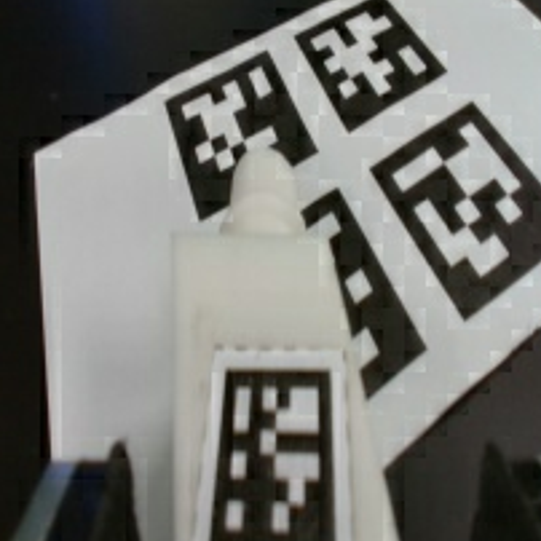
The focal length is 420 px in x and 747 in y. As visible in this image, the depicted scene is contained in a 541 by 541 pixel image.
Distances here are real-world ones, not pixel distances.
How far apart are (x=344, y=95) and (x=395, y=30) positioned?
3.7 centimetres

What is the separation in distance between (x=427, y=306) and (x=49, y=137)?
0.500ft

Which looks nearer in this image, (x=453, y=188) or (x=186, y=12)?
(x=453, y=188)

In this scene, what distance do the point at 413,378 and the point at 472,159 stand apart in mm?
63

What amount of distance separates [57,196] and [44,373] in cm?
4.8

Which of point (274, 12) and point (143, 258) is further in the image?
point (274, 12)

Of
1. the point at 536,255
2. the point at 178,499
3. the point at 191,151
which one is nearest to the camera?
the point at 178,499

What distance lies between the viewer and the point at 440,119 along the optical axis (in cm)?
16.2

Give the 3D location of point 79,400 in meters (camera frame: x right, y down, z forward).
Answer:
(-0.055, 0.021, 0.123)

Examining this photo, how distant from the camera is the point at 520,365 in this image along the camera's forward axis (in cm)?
11.6

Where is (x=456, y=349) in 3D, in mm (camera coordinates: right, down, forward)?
(53, 13, 119)

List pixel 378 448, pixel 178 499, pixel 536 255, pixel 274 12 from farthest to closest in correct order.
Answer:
pixel 274 12 → pixel 536 255 → pixel 378 448 → pixel 178 499

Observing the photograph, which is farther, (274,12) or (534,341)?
(274,12)

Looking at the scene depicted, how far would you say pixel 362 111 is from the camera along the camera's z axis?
16.8cm

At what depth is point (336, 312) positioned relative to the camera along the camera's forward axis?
0.083 meters

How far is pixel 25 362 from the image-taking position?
5.14 inches

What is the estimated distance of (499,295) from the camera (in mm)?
125

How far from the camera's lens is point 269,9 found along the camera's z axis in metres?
0.208

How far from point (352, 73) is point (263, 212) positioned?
0.094 m

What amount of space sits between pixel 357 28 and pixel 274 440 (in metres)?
0.150

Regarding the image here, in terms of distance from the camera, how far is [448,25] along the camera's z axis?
0.189 m

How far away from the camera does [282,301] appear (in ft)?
0.279

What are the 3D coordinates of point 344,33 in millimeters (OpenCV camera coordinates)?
(34, -61, 194)
